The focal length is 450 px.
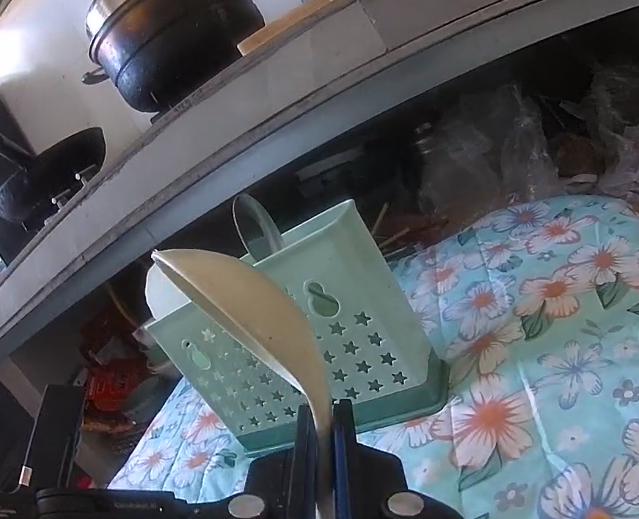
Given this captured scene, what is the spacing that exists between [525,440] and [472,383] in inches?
2.54

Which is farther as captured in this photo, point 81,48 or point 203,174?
point 81,48

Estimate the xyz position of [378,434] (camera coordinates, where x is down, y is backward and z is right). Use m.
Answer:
(0.114, -0.278, 0.039)

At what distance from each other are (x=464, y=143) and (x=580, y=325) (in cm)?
39.1

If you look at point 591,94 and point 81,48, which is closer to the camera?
point 591,94

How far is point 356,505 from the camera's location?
0.257 feet

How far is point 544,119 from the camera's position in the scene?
2.232 ft

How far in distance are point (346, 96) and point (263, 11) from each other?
61.4 cm

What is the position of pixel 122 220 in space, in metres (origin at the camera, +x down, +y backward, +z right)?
(-0.051, -0.506, -0.235)

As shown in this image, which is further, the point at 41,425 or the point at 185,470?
the point at 185,470

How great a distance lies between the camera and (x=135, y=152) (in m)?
0.463

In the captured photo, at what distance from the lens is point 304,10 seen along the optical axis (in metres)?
0.393

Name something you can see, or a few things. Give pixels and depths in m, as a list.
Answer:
- white ladle (246,301): 0.118 m

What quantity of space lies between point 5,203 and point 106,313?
0.438 m

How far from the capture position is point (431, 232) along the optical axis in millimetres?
570

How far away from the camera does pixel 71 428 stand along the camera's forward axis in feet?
0.763

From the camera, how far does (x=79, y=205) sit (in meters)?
0.513

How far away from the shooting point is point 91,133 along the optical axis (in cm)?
82.7
